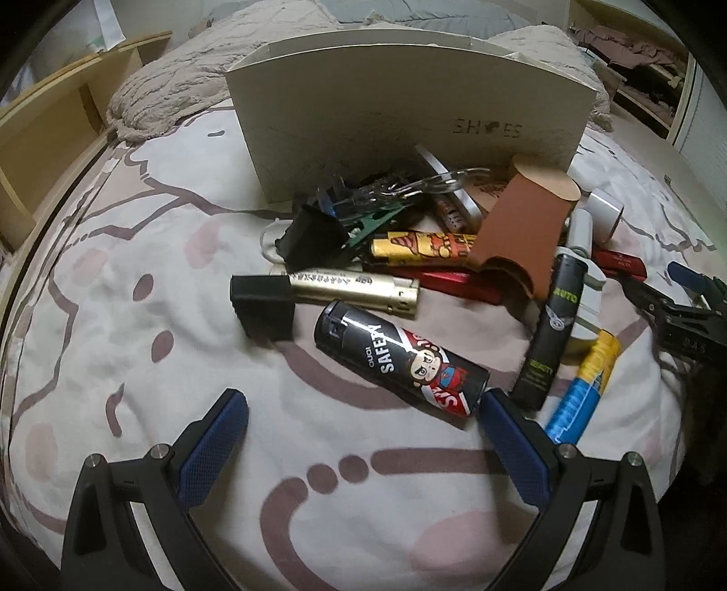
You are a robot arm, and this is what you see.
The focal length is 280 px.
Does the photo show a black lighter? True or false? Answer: true
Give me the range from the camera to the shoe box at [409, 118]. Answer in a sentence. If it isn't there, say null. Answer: The shoe box at [409, 118] lies at roughly 6.2 in from the camera.
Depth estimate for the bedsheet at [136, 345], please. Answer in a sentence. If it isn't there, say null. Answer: In this image, the depth of the bedsheet at [136, 345] is roughly 5.0 in.
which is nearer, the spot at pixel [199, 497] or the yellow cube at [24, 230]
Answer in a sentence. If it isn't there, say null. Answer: null
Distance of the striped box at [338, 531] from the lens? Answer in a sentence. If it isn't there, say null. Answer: null
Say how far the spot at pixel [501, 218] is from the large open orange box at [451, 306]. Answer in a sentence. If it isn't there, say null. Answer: null
